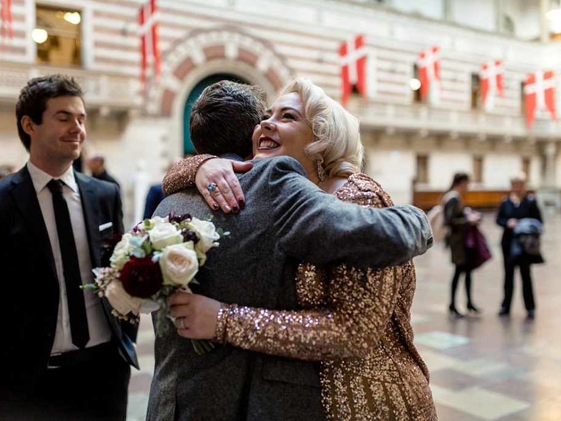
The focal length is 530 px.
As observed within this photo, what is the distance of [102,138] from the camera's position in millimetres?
16903

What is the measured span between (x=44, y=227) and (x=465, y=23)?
27845 millimetres

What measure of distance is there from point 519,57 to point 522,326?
84.2 feet

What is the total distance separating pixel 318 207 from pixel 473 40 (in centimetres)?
2778

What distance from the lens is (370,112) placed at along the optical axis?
22738mm

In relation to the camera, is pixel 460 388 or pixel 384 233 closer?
pixel 384 233

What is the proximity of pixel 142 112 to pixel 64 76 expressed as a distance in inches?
619

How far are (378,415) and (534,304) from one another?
628 centimetres

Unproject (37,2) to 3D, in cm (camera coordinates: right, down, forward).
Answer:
(-725, -621, 1569)

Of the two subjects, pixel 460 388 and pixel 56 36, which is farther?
pixel 56 36

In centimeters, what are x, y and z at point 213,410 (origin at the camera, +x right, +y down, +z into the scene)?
(-18, 54, 142)

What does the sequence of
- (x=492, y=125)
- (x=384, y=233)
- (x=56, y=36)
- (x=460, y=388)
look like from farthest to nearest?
(x=492, y=125) → (x=56, y=36) → (x=460, y=388) → (x=384, y=233)

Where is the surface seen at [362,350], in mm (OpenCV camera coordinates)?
(223, 381, 1432)

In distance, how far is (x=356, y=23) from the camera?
22154mm

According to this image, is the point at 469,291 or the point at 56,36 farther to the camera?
the point at 56,36

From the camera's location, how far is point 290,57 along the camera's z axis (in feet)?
67.2

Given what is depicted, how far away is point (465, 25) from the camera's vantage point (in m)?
25.7

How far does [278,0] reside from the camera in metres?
20.0

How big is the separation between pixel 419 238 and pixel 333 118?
0.47m

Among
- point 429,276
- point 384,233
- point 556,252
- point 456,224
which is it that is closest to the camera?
point 384,233

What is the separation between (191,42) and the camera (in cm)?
1816

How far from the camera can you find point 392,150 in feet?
79.5

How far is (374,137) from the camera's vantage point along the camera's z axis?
23.7 metres
